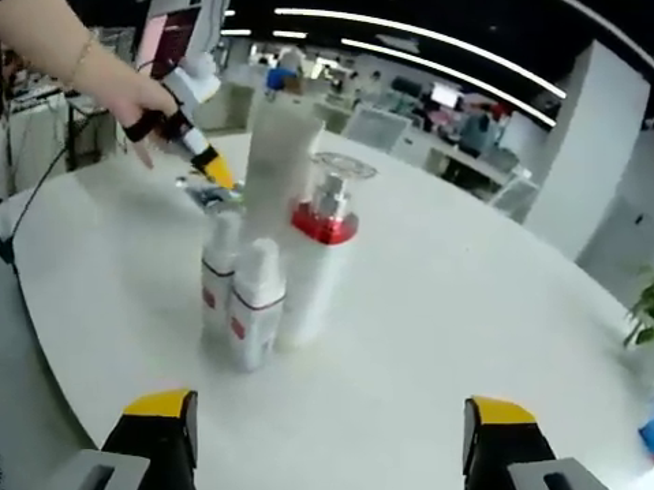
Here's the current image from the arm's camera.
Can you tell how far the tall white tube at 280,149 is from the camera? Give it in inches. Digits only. 7.3
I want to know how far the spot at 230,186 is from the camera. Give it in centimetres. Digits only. 36.1
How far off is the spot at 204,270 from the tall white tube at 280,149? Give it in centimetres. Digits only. 10.1
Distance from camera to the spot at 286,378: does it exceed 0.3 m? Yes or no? no
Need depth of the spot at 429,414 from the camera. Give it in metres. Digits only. 0.219
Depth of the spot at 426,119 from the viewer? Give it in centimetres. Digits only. 398.5
